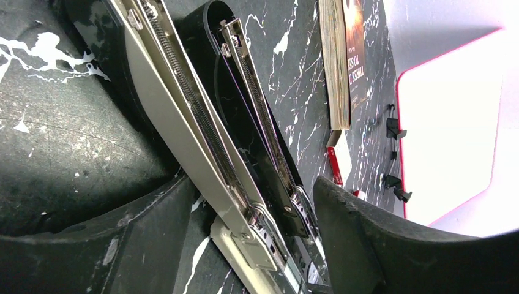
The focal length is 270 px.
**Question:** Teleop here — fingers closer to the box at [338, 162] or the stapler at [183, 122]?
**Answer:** the stapler

